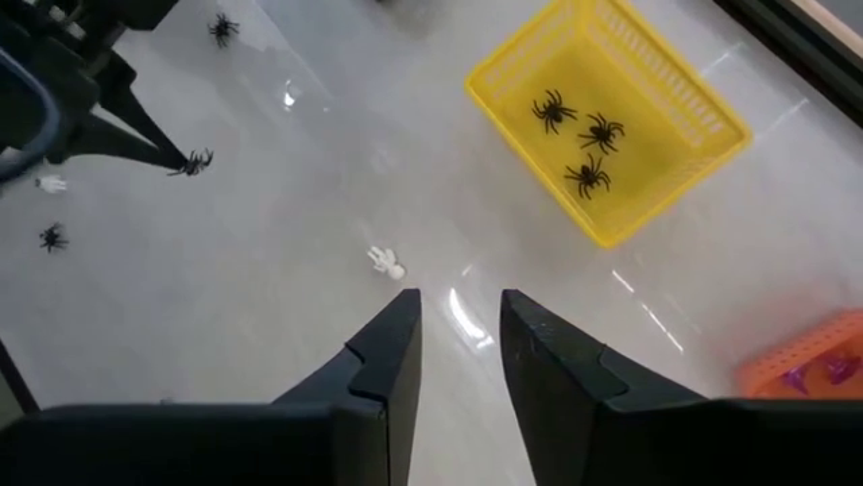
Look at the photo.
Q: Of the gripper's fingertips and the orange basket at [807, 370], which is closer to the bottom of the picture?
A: the orange basket at [807, 370]
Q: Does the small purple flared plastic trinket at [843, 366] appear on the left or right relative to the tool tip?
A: right
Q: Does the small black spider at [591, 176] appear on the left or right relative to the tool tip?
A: right
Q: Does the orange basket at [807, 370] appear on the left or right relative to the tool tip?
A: right
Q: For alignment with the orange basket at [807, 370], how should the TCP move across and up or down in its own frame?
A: right: 24.3 cm, then down: 12.8 cm
